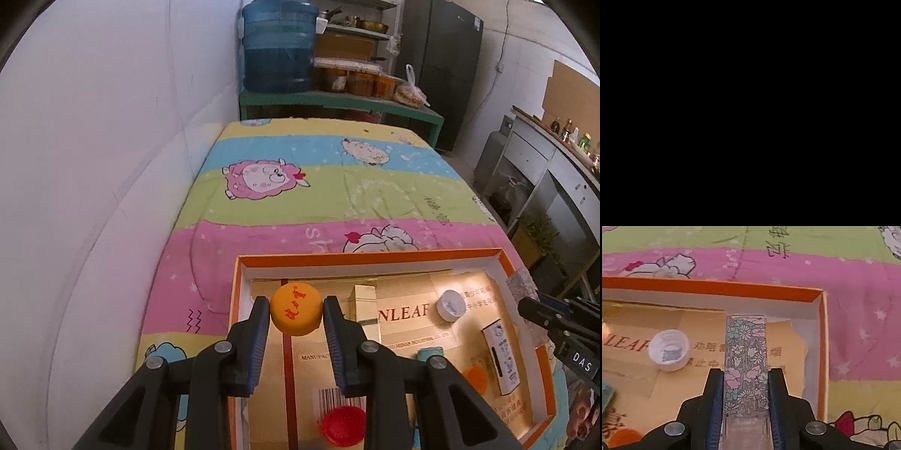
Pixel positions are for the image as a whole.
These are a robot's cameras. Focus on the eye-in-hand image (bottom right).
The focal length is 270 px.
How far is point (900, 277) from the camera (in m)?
0.23
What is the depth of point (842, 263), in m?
0.25
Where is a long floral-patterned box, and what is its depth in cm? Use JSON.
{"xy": [745, 362], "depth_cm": 12.0}
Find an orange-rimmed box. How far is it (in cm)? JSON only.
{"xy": [682, 286], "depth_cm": 20.5}
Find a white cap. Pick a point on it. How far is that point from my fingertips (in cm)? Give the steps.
Where the fingertips would meet: pixel (750, 380), depth ~ 12.9 cm
White cap: pixel (668, 350), depth ~ 18.7 cm
Ahead = object depth - fingertip depth = 18.7 - 12.9 = 5.8 cm
Right of the fingertips ~ -5.8 cm
Down from the fingertips ~ -0.5 cm
Total distance = sqrt(ahead**2 + right**2 + down**2) = sqrt(5.8**2 + (-5.8)**2 + (-0.5)**2) = 8.2 cm
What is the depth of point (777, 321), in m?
0.20
